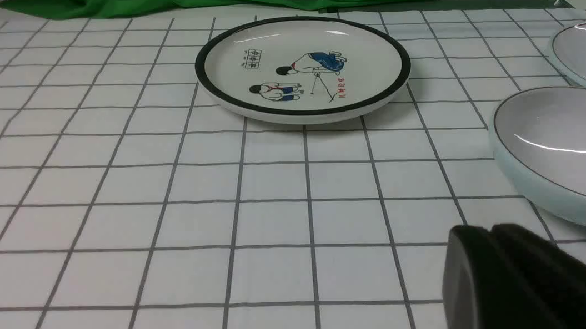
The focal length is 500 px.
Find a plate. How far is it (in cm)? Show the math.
Position in the image: (293, 70)
Edge pixels: (195, 70), (410, 70)
Size in pixels = 410 - 195 = 215 px
True size ≈ 18.5 cm
Distance = focal length × true size / size in pixels = 500 × 18.5 / 215 = 43.0 cm
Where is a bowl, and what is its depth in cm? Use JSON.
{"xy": [566, 131], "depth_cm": 38.3}
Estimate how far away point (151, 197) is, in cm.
33.6
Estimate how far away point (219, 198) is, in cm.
33.4
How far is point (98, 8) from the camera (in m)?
0.593
